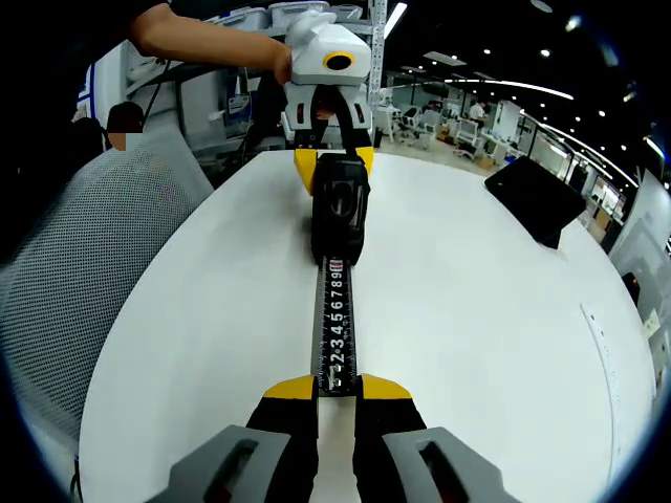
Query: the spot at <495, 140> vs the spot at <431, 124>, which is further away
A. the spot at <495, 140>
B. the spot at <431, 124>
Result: B.
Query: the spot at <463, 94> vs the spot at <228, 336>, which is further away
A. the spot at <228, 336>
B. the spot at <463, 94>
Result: B.
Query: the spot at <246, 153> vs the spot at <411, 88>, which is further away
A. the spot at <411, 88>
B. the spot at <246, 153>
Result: A.
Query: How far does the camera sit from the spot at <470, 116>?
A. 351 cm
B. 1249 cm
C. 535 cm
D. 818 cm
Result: A.
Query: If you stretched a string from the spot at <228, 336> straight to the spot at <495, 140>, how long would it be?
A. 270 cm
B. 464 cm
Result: B.
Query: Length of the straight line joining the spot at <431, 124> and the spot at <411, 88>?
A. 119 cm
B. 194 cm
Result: A.
